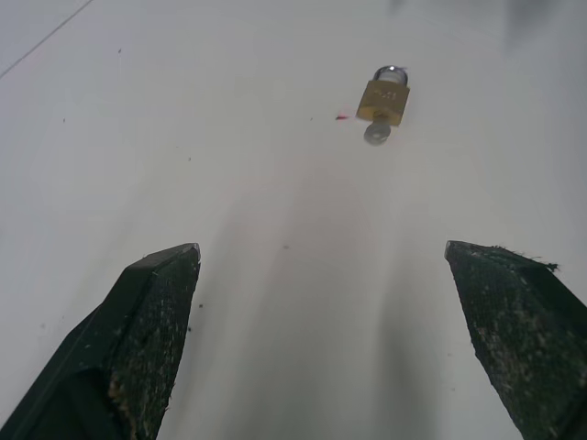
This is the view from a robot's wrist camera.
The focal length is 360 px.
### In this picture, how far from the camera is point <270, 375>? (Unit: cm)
~13.1cm

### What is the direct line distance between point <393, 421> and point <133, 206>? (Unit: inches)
~5.5in

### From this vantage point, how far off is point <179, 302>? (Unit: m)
~0.086m

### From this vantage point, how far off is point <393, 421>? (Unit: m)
~0.122m

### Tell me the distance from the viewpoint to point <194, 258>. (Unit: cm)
~10.0cm

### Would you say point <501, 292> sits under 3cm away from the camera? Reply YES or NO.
NO

